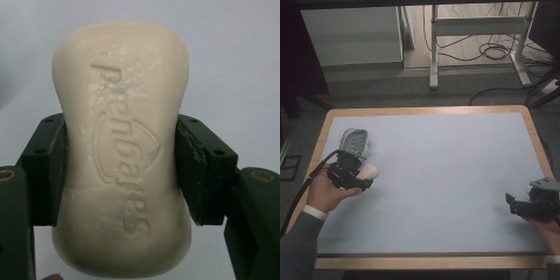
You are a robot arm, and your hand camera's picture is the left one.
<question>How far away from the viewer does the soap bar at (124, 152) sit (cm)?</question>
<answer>8.0cm.</answer>
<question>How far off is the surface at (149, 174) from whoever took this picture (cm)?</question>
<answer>8.2cm.</answer>
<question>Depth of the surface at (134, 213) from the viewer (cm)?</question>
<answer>8.0cm.</answer>
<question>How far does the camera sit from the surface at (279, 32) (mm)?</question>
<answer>205mm.</answer>
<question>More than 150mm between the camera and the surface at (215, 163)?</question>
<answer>No.</answer>
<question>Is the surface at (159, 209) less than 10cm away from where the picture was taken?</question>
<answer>Yes.</answer>
